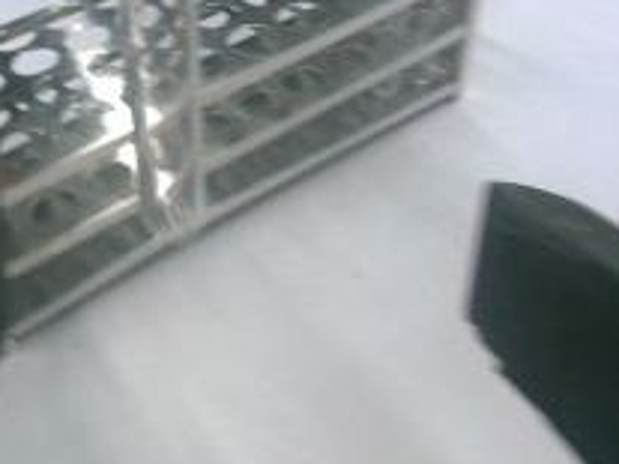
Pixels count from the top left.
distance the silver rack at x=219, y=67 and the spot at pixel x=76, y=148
6.1 centimetres
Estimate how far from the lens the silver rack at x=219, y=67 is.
23.2 centimetres
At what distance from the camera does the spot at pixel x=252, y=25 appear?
24.9 centimetres
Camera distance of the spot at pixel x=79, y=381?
22.7 centimetres
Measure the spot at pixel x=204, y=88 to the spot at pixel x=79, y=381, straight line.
11.5 centimetres
